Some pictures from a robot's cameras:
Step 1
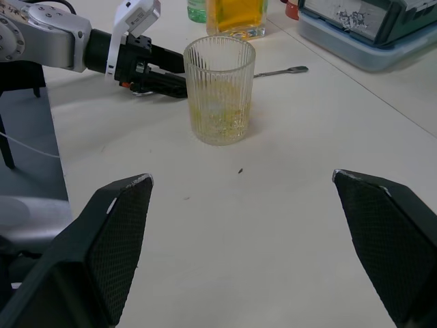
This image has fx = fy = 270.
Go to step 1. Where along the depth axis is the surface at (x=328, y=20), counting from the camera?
About 41.0 cm.
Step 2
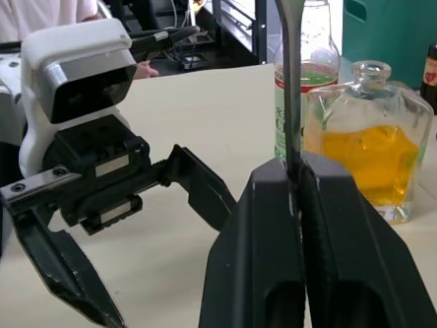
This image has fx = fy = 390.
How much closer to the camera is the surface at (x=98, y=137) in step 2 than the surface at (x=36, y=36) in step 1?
6.2 cm.
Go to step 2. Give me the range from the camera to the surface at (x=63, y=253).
About 17.6 cm.
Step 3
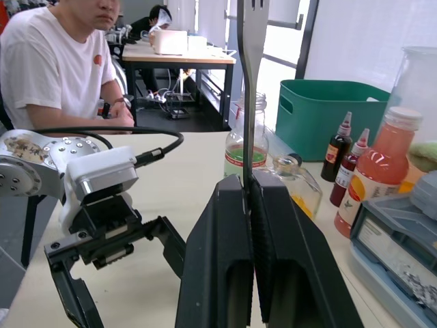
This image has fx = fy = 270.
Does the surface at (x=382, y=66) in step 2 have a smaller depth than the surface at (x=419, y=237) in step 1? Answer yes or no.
No.
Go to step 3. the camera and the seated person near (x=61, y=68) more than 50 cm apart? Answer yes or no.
Yes.
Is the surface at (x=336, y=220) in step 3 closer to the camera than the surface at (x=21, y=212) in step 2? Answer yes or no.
No.
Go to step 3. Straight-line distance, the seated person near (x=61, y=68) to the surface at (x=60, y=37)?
About 9.8 cm.
